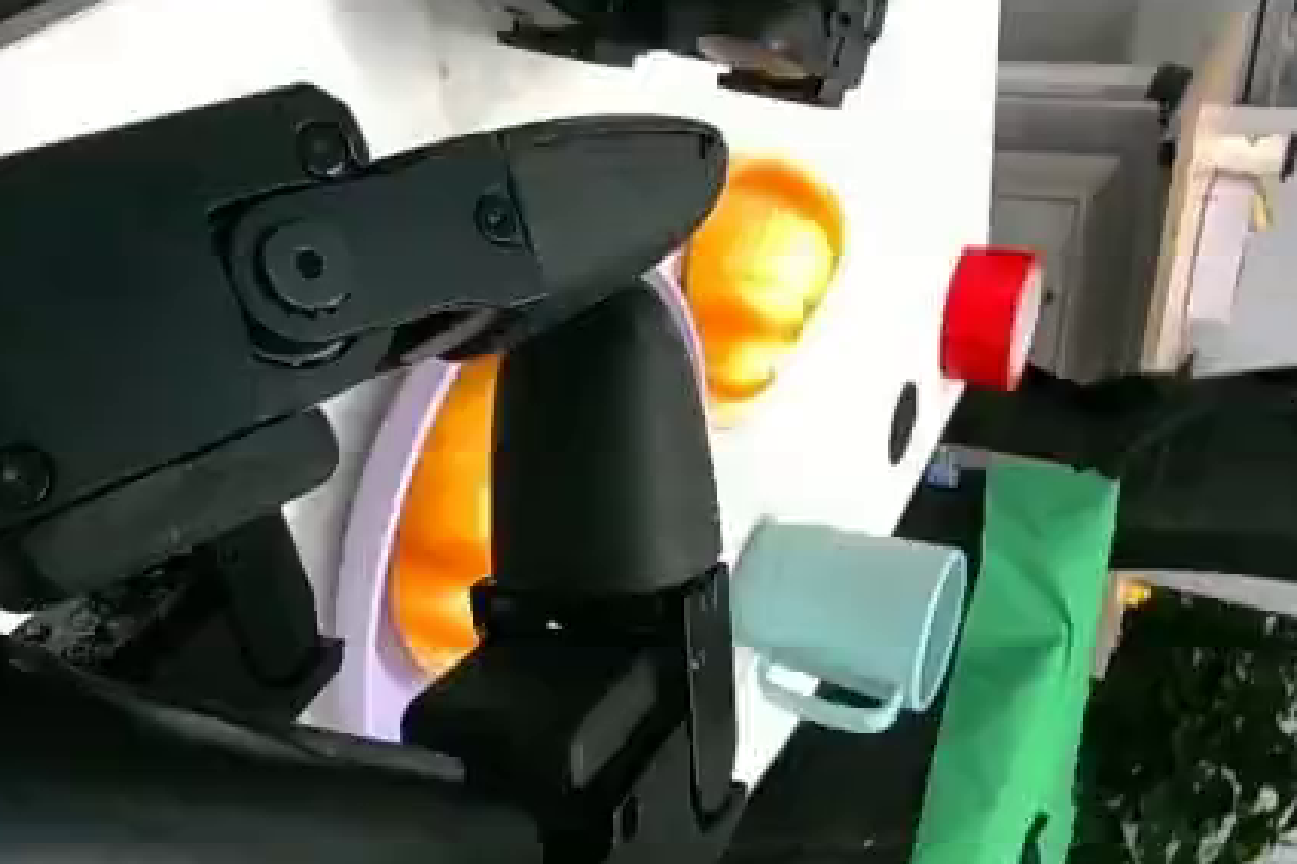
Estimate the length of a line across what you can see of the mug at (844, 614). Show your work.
Actual size ≈ 9.0 cm
Opposite edges: (827, 724), (858, 535)
Size in the image = √((858 - 827)² + (724 - 535)²) = 192 px
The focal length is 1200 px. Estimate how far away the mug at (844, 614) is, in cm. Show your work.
Distance from the camera = focal length · actual size / size in the image = 1200 · 9.0 / 192 = 56.2 cm
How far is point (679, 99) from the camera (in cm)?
41.0
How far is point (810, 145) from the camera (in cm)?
52.6
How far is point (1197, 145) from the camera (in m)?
1.889
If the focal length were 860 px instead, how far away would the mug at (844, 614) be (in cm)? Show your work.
Distance from the camera = focal length · actual size / size in the image = 860 · 9.0 / 192 = 40.3 cm
